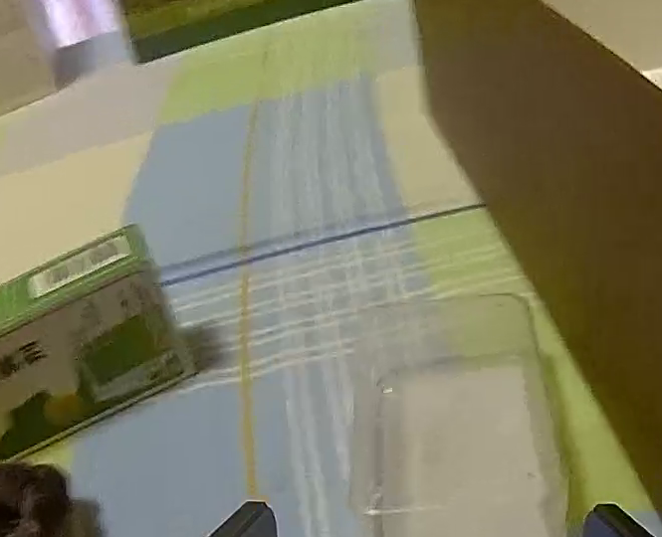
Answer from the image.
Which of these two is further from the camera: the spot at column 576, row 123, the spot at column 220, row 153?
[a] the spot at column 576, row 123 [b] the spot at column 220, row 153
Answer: [b] the spot at column 220, row 153
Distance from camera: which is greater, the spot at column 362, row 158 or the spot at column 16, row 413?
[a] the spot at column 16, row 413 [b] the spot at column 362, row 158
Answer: [b] the spot at column 362, row 158
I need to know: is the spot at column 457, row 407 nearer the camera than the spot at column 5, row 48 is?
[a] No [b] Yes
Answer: [b] Yes
